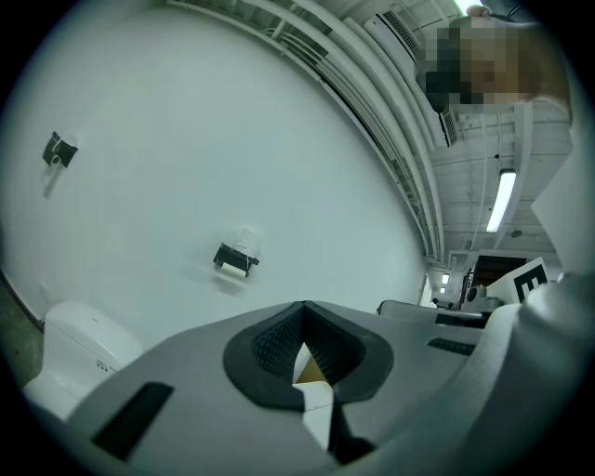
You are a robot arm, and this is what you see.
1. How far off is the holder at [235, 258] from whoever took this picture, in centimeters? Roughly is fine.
About 52 cm from the camera.
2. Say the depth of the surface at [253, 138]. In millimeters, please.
Estimated at 617 mm.
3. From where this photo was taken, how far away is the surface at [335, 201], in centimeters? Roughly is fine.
It's about 96 cm away.
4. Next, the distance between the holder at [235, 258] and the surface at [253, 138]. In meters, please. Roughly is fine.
It's about 0.60 m.
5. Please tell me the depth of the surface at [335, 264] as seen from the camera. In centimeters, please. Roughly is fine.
It's about 97 cm away.
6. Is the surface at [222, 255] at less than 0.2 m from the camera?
No
